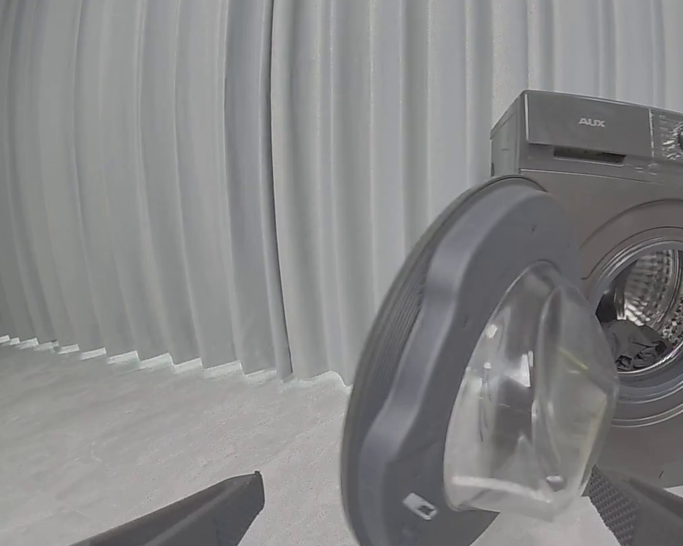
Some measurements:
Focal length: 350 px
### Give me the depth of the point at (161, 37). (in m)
1.101 m.

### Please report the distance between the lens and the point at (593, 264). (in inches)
18.8 in.

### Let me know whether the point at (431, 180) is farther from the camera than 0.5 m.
Yes.

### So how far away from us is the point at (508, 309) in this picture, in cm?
26.4 cm.

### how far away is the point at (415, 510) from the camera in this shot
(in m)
0.227 m.

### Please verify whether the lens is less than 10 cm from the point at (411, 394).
No.

